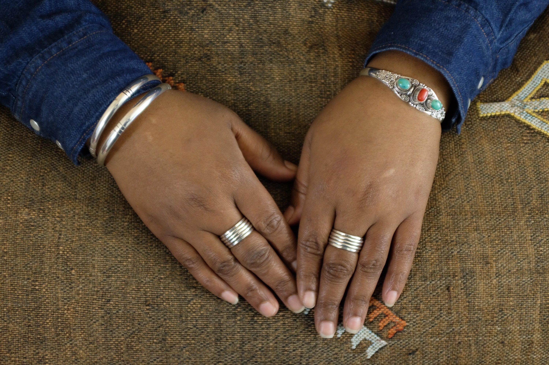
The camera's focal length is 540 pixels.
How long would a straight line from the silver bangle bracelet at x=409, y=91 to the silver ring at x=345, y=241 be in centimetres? Approx. 11.6 cm.
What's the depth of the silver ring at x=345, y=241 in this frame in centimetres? Approx. 36.7 cm.
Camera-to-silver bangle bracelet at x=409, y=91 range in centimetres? Approx. 38.1 cm.
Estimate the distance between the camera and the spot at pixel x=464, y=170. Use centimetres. Approx. 39.7 cm.
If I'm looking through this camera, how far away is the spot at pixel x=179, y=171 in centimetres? Approx. 36.9 cm.
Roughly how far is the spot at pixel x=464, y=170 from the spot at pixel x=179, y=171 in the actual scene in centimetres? Approx. 20.8 cm.
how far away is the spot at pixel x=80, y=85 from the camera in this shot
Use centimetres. Approx. 37.5 cm.
